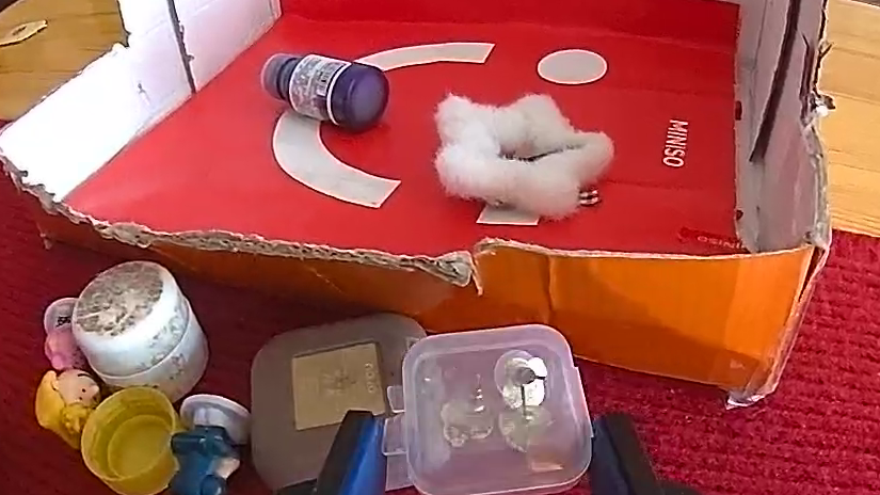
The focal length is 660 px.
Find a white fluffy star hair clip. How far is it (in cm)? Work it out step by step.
Location: (514, 142)
Edge pixels: (437, 129), (604, 171)
Apparent size = √((604 − 437)² + (171 − 129)²) = 172 px
True size ≈ 6.0 cm
Depth = focal length × true size / apparent size = 660 × 6.0 / 172 = 23.0 cm
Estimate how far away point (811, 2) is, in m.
0.17
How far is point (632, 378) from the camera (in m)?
0.18
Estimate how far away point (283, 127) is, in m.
0.27
